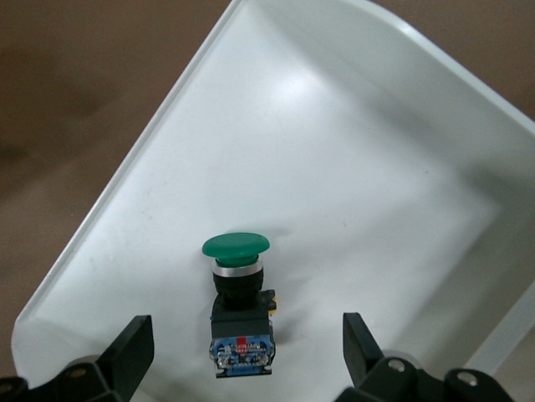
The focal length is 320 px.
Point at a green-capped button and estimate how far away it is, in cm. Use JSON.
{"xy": [235, 250], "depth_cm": 16.8}
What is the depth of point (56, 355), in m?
0.197
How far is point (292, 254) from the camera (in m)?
0.204
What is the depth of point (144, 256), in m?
0.202
